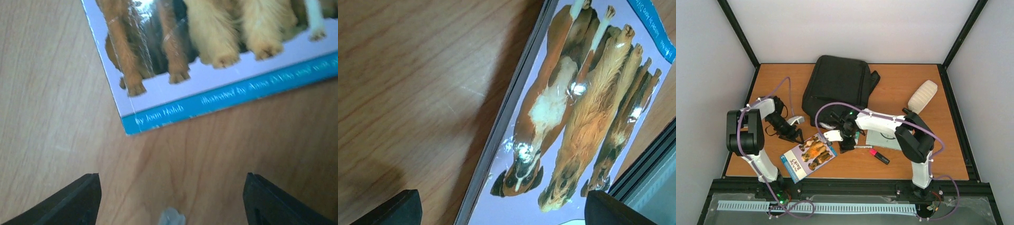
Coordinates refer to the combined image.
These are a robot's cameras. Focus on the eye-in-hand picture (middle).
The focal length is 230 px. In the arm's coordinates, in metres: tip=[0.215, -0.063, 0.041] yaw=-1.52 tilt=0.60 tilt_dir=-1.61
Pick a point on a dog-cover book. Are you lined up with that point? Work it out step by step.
Dog-cover book: pixel (569, 127)
Where the gripper would land, going straight down: (479, 176)
Error right in the picture ≈ 0.060 m
Error up in the picture ≈ 0.009 m
Picture right, in the arm's axes = (cos(yaw), sin(yaw)) = (cos(-1.52), sin(-1.52)) = (0.051, -0.999)
Picture up, in the arm's axes = (-sin(yaw), cos(yaw)) = (0.999, 0.051)
Move = error right × picture right + error up × picture up = 0.060 × (0.051, -0.999) + 0.009 × (0.999, 0.051) = (0.012, -0.059) m
Target = tip + move = (0.215, -0.063) + (0.012, -0.059) = (0.227, -0.122) m
Length of the move = √(0.012² + (-0.059)²) = 0.060 m
Lined up (within 0.02 m)? 0.060 ≥ 0.02, so no
